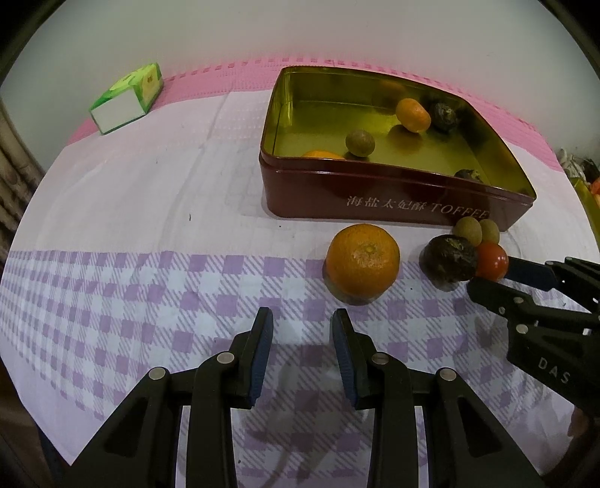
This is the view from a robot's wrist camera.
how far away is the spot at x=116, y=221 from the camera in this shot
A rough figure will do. 16 centimeters
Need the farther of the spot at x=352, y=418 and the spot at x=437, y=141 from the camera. the spot at x=437, y=141
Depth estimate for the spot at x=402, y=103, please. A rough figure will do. 19 centimeters
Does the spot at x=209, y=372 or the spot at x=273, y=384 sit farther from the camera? the spot at x=273, y=384
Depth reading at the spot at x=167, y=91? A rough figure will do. 28 centimeters
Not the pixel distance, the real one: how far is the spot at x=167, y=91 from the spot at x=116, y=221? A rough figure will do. 30 centimeters
